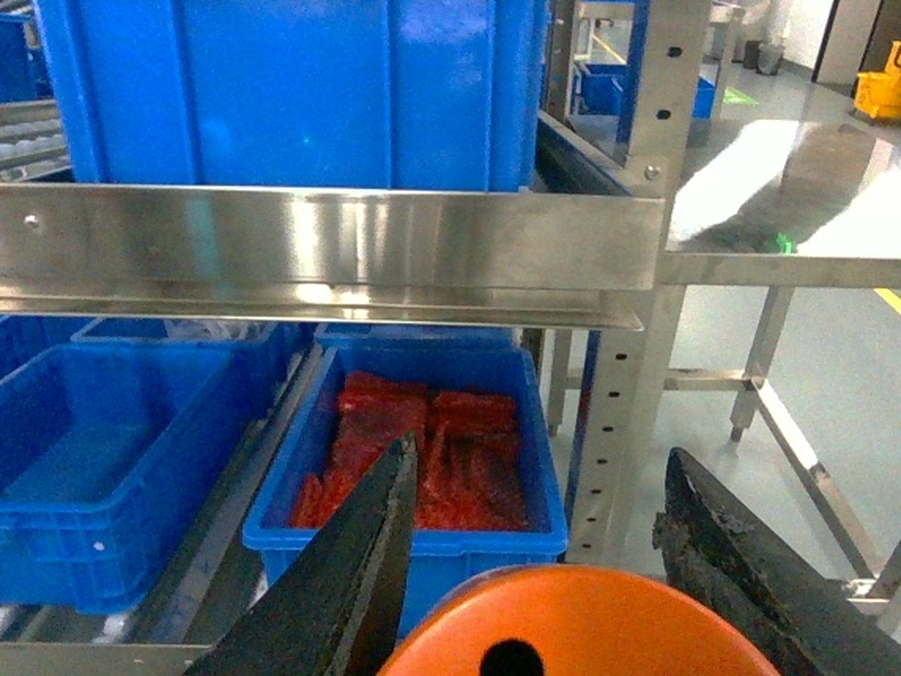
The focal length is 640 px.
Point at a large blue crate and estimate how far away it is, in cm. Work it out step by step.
Pixel: (322, 54)
Endpoints: (48, 55), (541, 55)
Apparent span = 541 - 48 = 493 px
True span ~ 31.8 cm
Depth = focal length * true span / apparent span = 640 * 31.8 / 493 = 41.3 cm
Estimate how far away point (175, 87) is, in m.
0.406
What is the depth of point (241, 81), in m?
0.404
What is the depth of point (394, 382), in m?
1.084
